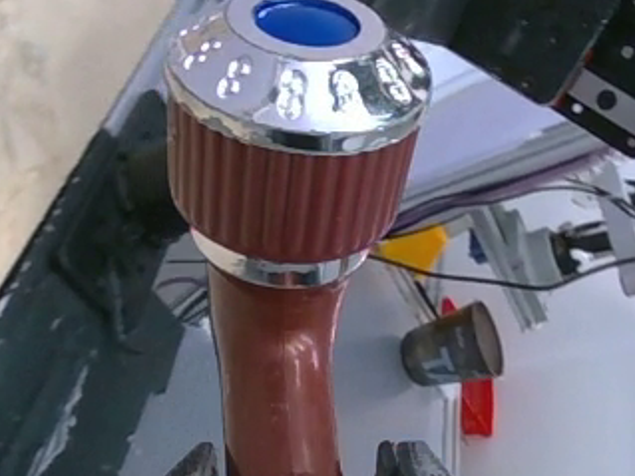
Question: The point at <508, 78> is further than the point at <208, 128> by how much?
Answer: 14.6 cm

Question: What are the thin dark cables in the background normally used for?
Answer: They carry electrical power or signals between devices.

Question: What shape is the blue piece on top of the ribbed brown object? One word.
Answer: Round

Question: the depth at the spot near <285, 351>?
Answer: 13.5 cm

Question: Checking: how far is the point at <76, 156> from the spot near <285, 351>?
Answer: 45.2 cm

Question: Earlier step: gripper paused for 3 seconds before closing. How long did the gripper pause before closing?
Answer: 3 seconds

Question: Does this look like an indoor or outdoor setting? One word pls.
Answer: Indoor

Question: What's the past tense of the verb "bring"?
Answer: It's "brought"

